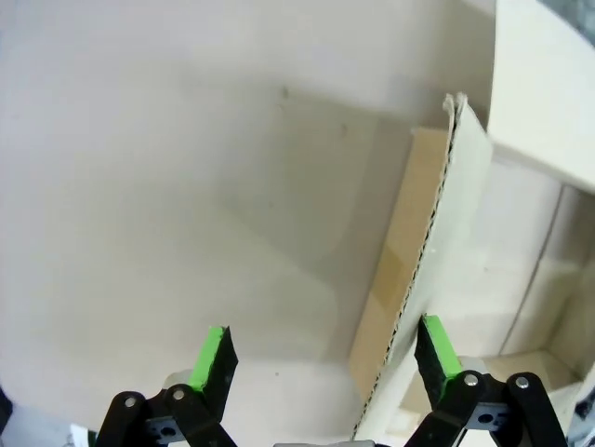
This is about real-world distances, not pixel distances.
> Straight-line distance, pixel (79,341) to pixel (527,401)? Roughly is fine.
Straight line: 37 centimetres.
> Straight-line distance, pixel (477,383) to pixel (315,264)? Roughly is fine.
Straight line: 21 centimetres.
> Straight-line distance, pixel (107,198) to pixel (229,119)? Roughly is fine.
Straight line: 12 centimetres.
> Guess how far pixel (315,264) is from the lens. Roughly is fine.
About 30 centimetres.
